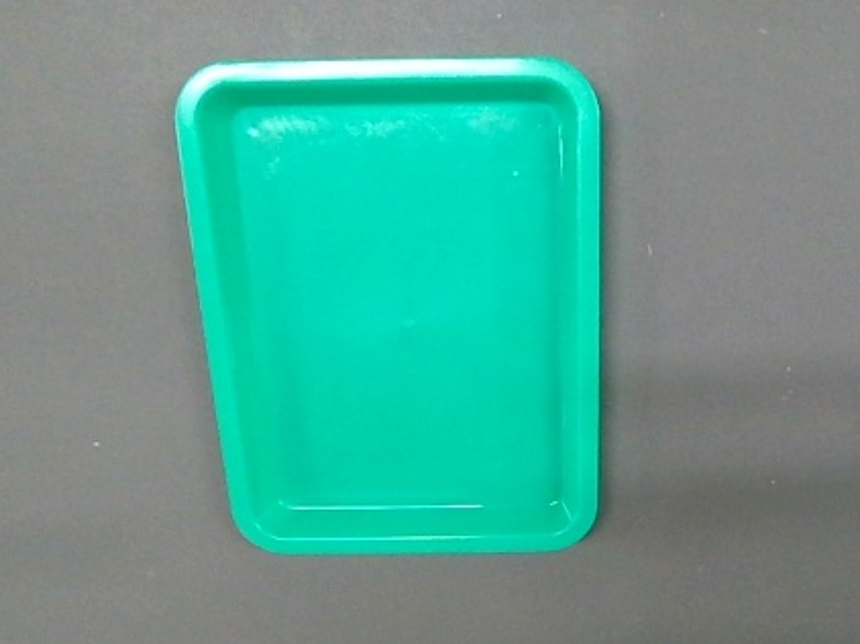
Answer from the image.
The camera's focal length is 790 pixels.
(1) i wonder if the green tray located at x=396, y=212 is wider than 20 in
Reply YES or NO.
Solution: NO
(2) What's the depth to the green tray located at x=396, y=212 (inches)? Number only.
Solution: 20.9
